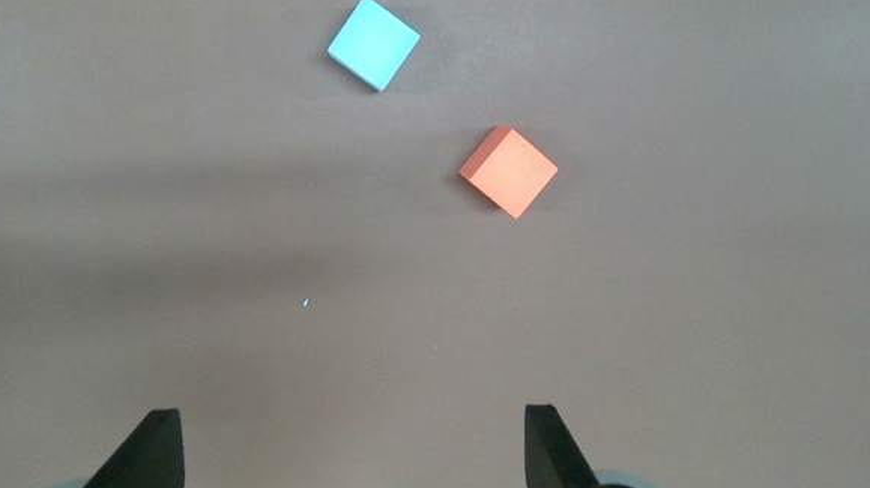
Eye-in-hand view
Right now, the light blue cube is 40.2 cm from the gripper tips.
